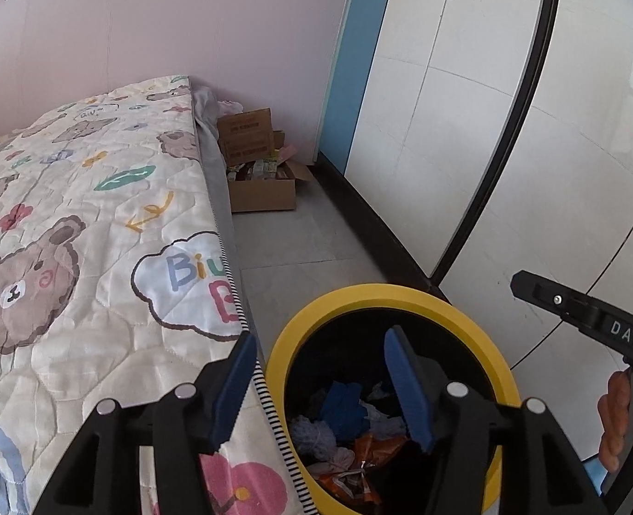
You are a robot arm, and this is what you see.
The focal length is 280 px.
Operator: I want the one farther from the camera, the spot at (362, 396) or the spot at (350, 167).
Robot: The spot at (350, 167).
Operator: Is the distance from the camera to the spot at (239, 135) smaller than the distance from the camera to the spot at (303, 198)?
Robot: Yes.
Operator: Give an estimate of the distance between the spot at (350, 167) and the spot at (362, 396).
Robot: 1.12 metres.
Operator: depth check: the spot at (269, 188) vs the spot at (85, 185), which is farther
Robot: The spot at (269, 188).
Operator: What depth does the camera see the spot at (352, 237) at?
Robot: 1.35 metres.
